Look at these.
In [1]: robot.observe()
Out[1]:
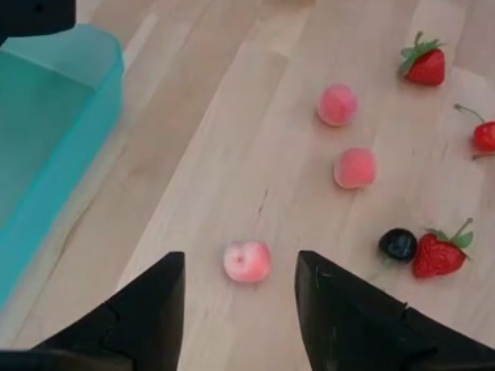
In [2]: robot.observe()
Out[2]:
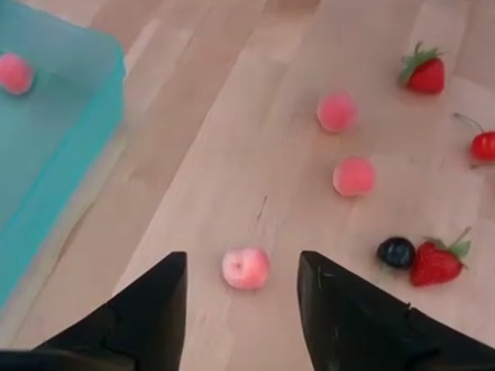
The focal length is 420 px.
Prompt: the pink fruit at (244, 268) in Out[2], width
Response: 1.3 inches

